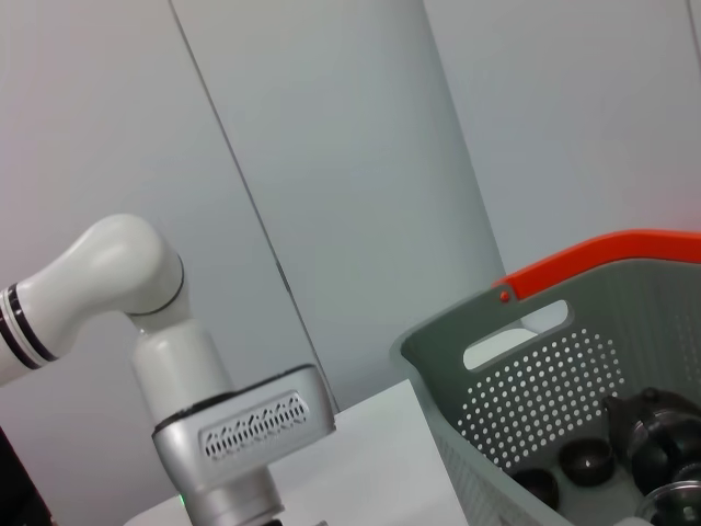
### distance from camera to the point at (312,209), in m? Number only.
0.879

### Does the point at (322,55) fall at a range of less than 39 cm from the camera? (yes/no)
No

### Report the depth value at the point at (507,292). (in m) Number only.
0.579

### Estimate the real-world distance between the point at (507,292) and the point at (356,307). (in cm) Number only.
36.6

